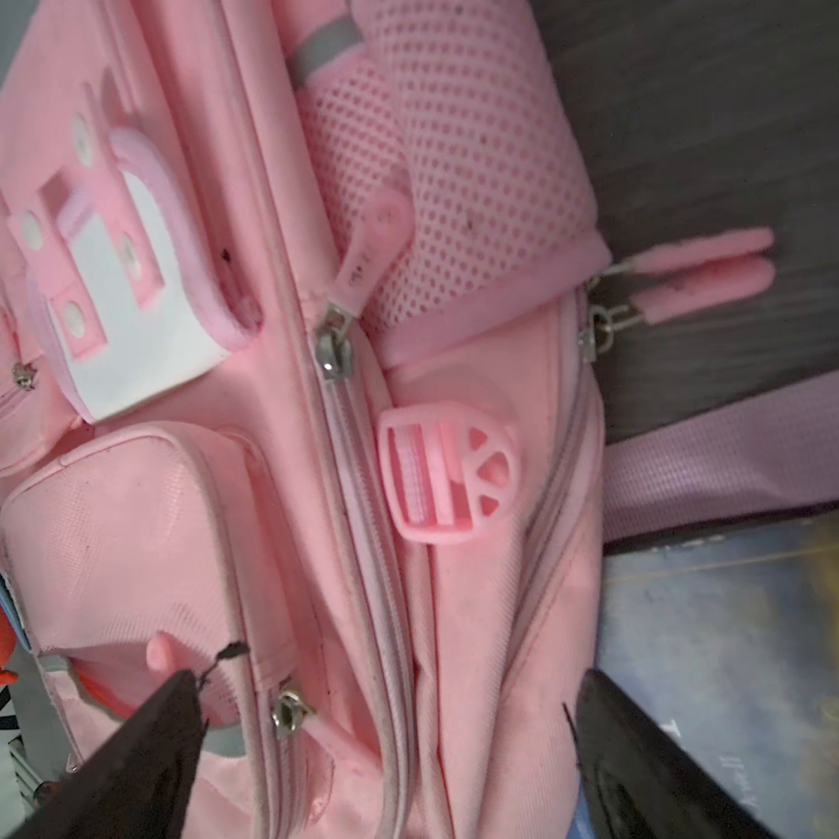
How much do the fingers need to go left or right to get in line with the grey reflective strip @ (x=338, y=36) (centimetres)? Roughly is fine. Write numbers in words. left by one centimetre
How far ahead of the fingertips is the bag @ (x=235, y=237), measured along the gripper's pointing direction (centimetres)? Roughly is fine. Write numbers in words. seven centimetres
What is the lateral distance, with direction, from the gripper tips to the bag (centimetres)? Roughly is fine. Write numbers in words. left by four centimetres
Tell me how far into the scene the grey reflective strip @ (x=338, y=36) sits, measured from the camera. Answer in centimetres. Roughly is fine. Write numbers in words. eleven centimetres
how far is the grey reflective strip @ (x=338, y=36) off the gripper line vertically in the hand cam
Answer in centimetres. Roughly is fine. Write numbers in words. up by eleven centimetres
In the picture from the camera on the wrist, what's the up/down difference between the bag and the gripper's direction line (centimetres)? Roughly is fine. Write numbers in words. up by seven centimetres
